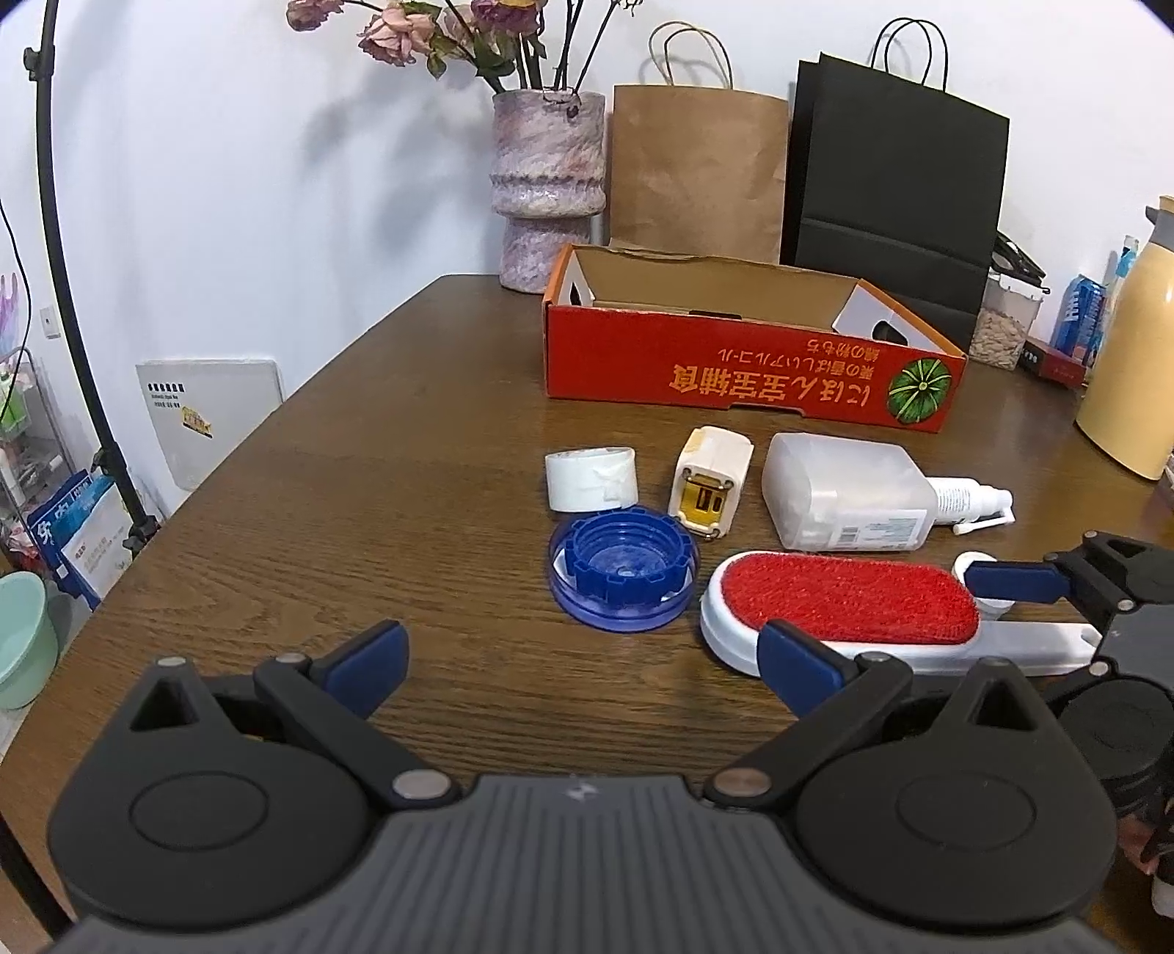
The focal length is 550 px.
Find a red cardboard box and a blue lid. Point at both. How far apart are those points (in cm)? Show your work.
Red cardboard box: at (637, 326), depth ≈ 34.6 cm
Blue lid: at (621, 571), depth ≈ 22.3 cm
Offset in the image plane ≈ 14.2 cm
Depth offset = 34.6 - 22.3 = 12.3 cm
Straight-line distance = sqrt(offset in the image plane^2 + depth offset^2) = sqrt(14.2^2 + 12.3^2) = 18.8 cm
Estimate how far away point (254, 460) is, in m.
0.313
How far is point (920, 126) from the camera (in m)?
0.415
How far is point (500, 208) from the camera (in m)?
0.538
